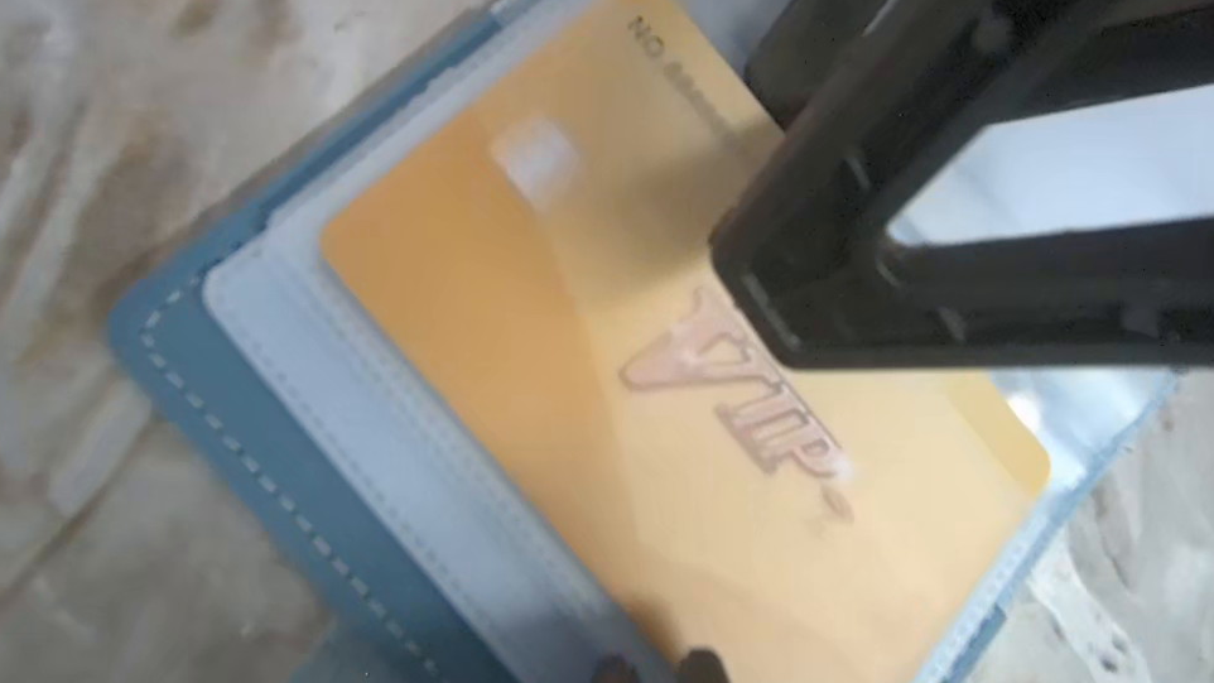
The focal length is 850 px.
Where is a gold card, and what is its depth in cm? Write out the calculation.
Position in the image: (794, 516)
Edge pixels: (475, 101), (932, 649)
Size in pixels = sqrt((932 - 475)**2 + (649 - 101)**2) = 714 px
Physical size ~ 8.5 cm
Distance = focal length * physical size / size in pixels = 850 * 8.5 / 714 = 10.1 cm
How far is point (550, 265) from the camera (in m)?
0.103
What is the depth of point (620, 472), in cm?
10.0
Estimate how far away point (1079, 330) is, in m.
0.072
